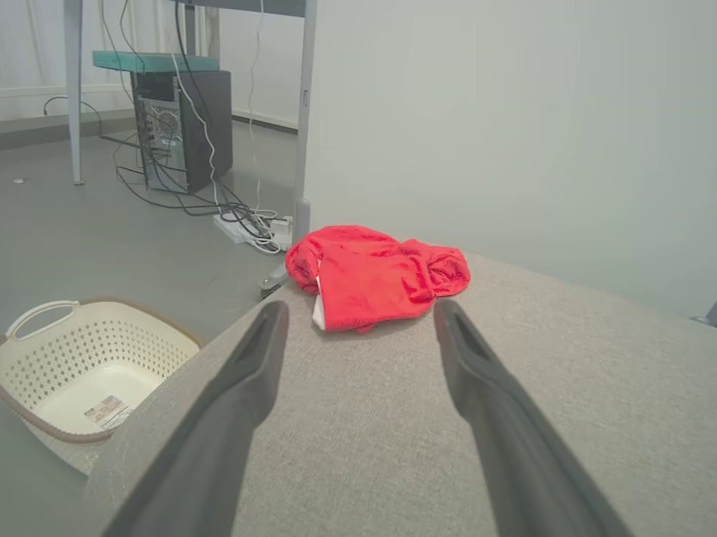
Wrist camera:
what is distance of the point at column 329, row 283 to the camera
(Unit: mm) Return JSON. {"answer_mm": 351}
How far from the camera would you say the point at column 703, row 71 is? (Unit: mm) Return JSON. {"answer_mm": 585}
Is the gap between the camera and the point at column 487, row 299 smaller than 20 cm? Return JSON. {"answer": false}
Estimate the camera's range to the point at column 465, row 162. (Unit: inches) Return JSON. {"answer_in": 31.8}
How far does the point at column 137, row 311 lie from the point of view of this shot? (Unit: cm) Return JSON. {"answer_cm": 66.0}
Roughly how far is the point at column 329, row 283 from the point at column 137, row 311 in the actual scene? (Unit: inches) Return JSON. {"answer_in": 18.9}
